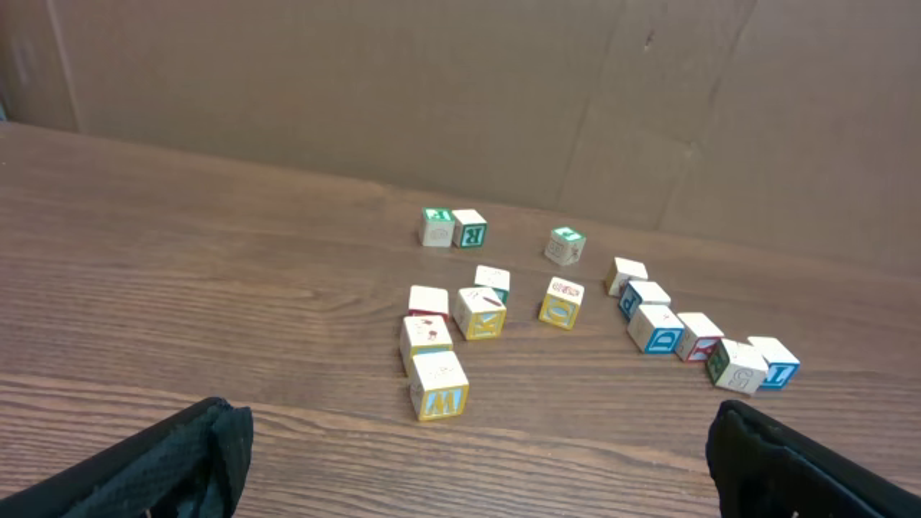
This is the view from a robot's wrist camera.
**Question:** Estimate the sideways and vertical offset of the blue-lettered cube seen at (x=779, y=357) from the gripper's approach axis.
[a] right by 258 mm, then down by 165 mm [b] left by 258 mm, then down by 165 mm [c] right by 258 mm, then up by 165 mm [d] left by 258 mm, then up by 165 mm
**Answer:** [a] right by 258 mm, then down by 165 mm

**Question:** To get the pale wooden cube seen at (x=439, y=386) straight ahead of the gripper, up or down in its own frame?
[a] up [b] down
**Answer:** [b] down

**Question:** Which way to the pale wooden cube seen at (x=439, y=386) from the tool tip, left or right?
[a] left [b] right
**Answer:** [a] left

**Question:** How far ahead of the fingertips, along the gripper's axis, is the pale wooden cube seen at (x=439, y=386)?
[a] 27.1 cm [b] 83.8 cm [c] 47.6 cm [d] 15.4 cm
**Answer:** [d] 15.4 cm

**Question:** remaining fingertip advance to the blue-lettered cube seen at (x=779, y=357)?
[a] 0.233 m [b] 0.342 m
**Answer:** [a] 0.233 m

